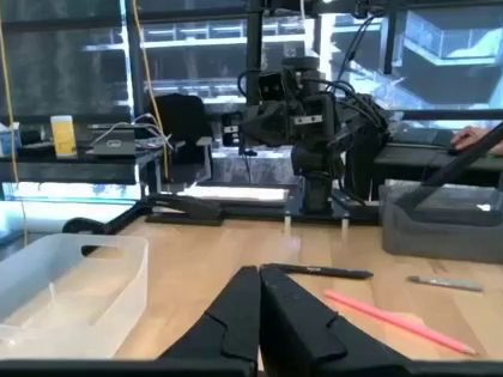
From the hand's current position, the pink pencil is to the right.
Depth-wise, along the approach, the pink pencil lies in front of the fingers by 25.6 cm.
In the gripper's camera frame, the direction toward the pink pencil is down.
